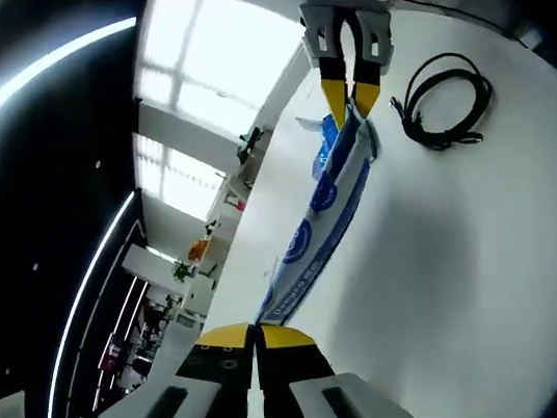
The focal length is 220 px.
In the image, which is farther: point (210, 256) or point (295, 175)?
point (210, 256)

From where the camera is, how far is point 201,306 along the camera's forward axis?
9.537 feet

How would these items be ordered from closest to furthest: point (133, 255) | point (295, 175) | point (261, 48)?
point (295, 175), point (261, 48), point (133, 255)

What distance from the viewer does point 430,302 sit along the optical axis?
13.5cm

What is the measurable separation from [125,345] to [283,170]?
392.3 centimetres

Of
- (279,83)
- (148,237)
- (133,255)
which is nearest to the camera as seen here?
(279,83)

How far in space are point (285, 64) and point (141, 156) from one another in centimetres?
321.3

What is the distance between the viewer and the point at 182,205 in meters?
4.656

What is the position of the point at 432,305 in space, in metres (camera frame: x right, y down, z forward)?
(0.126, 0.073, 0.132)

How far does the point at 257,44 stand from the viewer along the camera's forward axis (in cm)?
181.1

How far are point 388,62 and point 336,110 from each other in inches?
3.03

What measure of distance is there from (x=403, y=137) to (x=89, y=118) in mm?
3307

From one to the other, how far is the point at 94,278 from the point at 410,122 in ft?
17.650

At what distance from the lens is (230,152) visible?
10.171 feet

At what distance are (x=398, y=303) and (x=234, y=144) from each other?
305.1cm

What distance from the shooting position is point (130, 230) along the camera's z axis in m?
4.537

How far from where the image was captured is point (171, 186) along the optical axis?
417.1cm

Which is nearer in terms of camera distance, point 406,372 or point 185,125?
point 406,372

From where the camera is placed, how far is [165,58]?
6.611 feet

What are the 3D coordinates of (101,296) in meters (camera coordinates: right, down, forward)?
(-4.110, 2.014, 3.604)

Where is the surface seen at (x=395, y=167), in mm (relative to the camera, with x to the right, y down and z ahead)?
(150, -54, 251)

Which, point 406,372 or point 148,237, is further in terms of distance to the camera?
point 148,237

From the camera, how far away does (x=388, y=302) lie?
0.578 feet
